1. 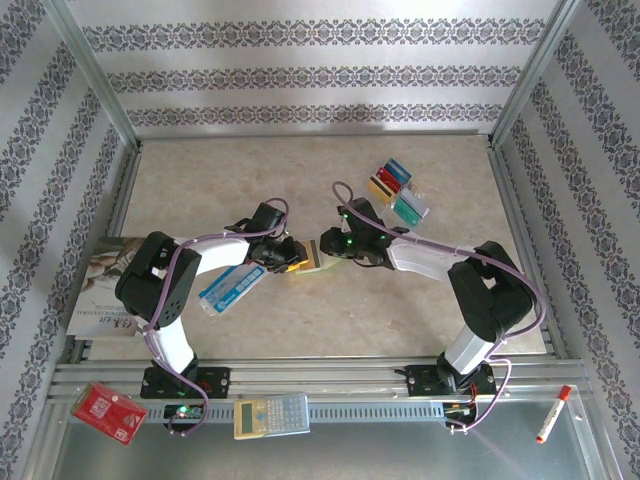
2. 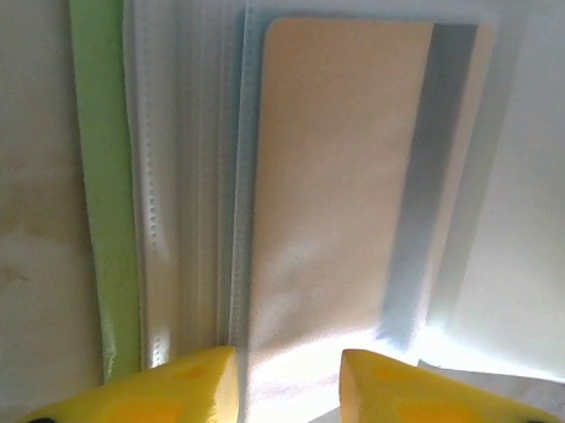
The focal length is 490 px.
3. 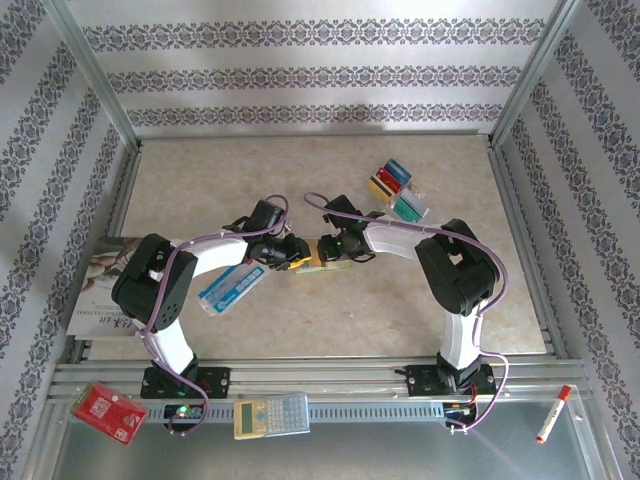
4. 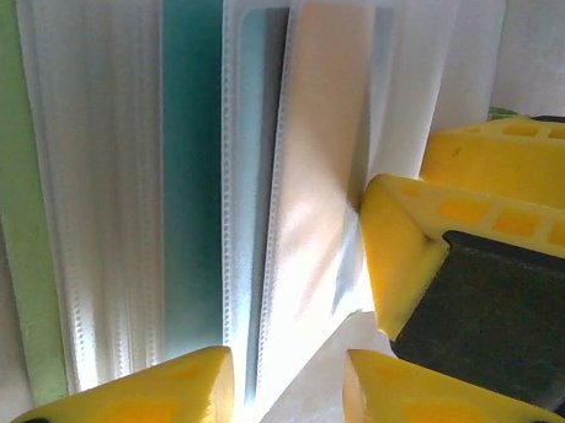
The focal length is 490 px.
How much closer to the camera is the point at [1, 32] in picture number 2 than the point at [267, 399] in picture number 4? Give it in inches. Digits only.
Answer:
2.8
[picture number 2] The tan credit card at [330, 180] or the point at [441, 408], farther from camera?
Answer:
tan credit card at [330, 180]
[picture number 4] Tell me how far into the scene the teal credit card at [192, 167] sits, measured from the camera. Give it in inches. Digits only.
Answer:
3.8
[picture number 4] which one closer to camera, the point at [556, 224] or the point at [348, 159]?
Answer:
point at [556, 224]
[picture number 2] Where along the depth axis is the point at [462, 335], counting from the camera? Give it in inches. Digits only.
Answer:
5.3
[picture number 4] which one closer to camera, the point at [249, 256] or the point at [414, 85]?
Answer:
point at [249, 256]
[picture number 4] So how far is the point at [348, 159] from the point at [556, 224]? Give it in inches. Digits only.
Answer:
1.9
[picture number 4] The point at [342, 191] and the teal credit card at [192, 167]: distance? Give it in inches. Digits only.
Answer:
1.6
